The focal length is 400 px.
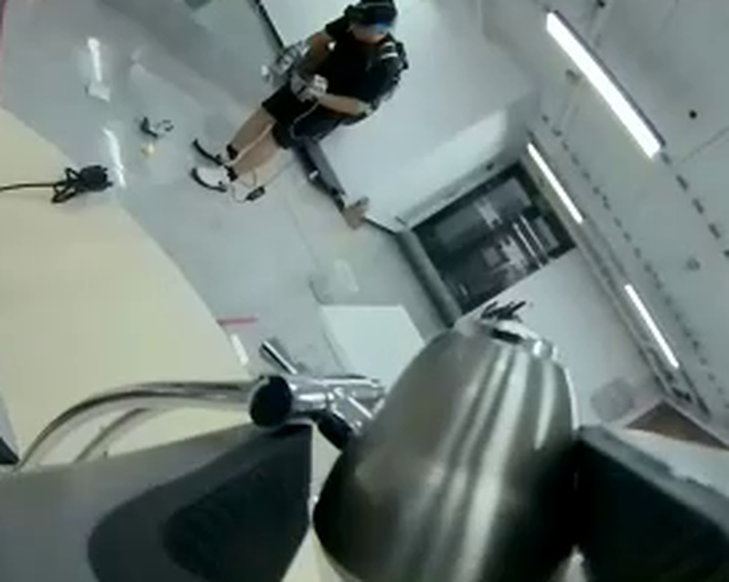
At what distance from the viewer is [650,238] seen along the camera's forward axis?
3.817 meters

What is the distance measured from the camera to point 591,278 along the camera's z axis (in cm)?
554.4

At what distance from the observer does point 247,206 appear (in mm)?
2890

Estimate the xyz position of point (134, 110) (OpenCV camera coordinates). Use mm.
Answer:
(-1370, -987, 2119)

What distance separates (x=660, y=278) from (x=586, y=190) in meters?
1.526

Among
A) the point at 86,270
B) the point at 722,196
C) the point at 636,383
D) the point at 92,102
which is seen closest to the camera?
the point at 86,270

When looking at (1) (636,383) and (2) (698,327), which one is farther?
(1) (636,383)

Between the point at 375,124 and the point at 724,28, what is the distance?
12.710 feet

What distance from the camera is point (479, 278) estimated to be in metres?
6.044

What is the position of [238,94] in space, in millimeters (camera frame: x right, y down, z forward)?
(-1297, -1880, 3698)

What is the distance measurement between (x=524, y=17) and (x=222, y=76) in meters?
3.035

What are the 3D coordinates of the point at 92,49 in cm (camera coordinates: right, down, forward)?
(-163.3, -130.0, 193.2)

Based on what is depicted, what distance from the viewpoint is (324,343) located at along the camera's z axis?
1.124 metres

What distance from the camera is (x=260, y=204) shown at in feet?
10.202

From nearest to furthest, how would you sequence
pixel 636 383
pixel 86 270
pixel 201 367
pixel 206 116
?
1. pixel 86 270
2. pixel 201 367
3. pixel 206 116
4. pixel 636 383

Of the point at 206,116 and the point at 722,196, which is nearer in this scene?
the point at 722,196

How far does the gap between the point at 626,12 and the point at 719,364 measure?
4245 millimetres

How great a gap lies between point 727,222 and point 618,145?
4.582ft

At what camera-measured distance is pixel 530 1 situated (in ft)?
9.982

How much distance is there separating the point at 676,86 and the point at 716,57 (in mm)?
527

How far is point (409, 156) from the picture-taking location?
15.073ft

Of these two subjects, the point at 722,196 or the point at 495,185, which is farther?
the point at 495,185

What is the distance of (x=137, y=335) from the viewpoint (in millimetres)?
566
